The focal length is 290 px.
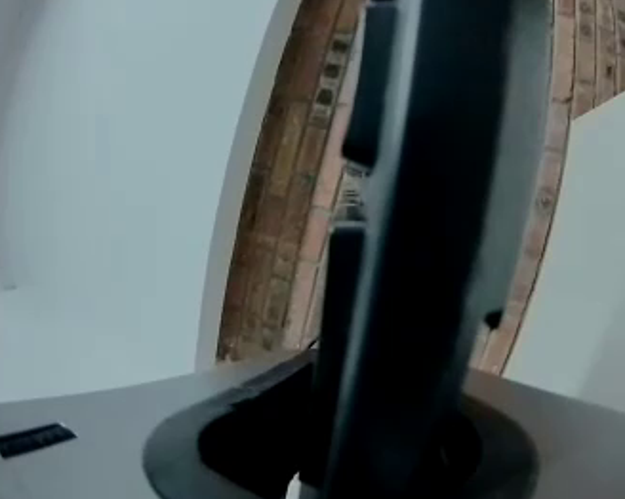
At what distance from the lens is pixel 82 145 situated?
0.821 m

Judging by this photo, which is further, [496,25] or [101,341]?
[101,341]

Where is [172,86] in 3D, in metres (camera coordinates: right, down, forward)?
(-0.395, -0.433, 0.693)

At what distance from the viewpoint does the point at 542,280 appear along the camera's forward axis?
23.12 inches

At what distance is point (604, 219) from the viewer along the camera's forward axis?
0.390m

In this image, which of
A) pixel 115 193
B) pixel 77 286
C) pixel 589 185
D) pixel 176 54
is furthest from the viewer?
pixel 77 286

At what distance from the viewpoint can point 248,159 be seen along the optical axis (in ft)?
2.448

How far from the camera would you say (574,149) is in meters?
0.510

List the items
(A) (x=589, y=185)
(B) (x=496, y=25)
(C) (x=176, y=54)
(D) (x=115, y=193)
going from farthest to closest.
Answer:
(D) (x=115, y=193), (C) (x=176, y=54), (A) (x=589, y=185), (B) (x=496, y=25)

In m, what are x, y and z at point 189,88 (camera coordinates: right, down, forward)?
(-0.334, -0.413, 0.677)

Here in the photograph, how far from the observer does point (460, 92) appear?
0.037 m

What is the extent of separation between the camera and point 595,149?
0.428 meters

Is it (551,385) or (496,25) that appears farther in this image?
(551,385)

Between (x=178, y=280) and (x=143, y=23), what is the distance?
0.812m

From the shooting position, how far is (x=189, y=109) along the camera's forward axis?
68.2cm

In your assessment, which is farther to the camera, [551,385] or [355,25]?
[355,25]

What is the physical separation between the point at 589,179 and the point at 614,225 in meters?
0.144

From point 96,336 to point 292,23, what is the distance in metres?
1.170

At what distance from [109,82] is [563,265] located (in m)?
1.369

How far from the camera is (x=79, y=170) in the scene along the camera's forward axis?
0.834 metres

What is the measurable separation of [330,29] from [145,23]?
1.964 feet

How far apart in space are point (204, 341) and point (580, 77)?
1265mm

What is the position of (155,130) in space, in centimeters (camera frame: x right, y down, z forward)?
(-44.0, -31.4, 72.0)
